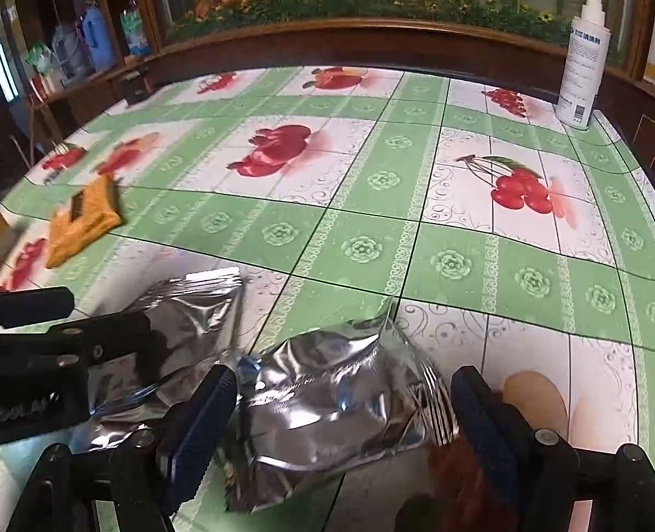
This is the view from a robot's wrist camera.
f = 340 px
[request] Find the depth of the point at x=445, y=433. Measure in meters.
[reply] 0.118 m
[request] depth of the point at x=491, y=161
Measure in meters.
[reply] 0.241 m
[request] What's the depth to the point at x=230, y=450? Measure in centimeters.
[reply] 11.4 cm
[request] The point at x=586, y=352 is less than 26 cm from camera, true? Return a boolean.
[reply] true
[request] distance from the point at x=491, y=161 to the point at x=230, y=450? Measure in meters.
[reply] 0.265 m
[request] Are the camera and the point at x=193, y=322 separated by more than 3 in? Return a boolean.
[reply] true
